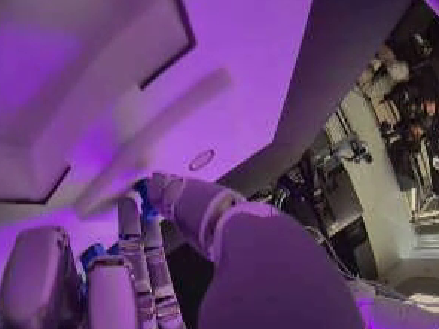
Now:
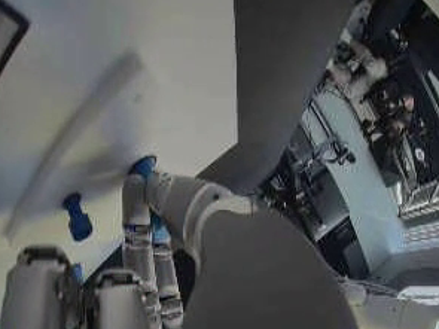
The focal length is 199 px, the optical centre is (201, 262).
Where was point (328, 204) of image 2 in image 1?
[342, 202]
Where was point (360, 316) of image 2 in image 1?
[368, 315]
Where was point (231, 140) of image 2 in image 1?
[265, 141]
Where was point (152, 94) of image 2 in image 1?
[225, 103]
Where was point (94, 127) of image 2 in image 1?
[177, 125]
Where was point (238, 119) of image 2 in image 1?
[279, 124]
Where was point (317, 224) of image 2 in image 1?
[331, 220]
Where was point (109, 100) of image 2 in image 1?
[195, 105]
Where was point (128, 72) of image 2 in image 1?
[215, 84]
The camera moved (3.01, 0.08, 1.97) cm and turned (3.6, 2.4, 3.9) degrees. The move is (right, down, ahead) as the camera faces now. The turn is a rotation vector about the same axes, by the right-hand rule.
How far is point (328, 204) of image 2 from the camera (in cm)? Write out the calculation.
In image 1: (342, 202)
Lens distortion: too large to triangulate
Depth ~ 127.2 cm
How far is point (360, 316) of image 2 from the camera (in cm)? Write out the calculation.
In image 1: (368, 315)
Lens distortion: too large to triangulate
Depth ~ 36.8 cm
